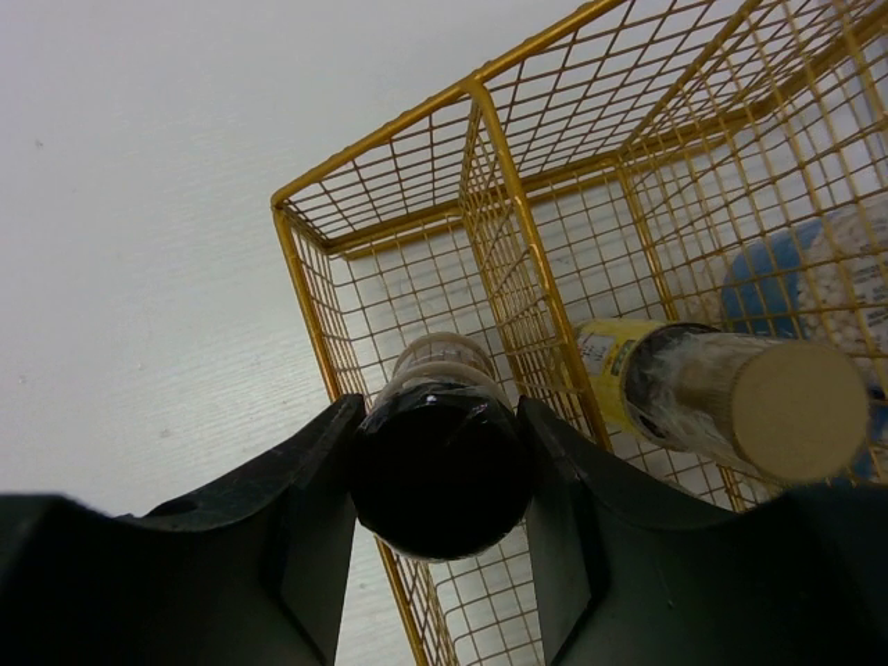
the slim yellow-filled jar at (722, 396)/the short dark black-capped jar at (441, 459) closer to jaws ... The short dark black-capped jar.
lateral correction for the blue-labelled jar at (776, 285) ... Right.
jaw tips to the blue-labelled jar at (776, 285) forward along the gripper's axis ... 45 millimeters.
